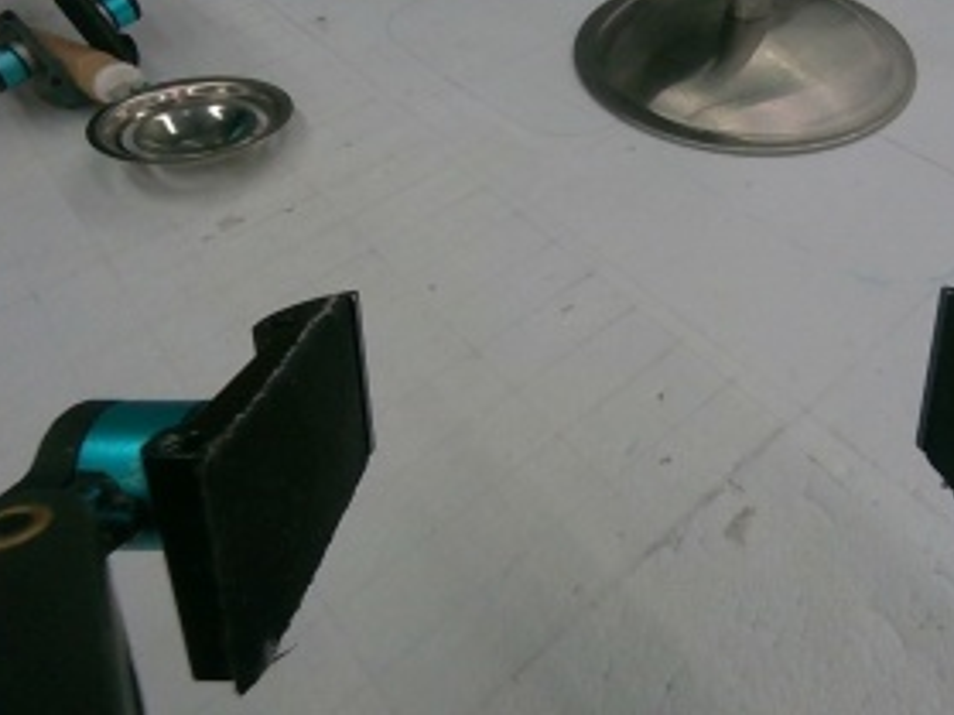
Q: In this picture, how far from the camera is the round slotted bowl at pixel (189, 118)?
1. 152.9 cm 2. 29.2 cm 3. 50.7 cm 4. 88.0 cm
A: 2
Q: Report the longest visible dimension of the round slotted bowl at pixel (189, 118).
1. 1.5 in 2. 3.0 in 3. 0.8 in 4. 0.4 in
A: 2
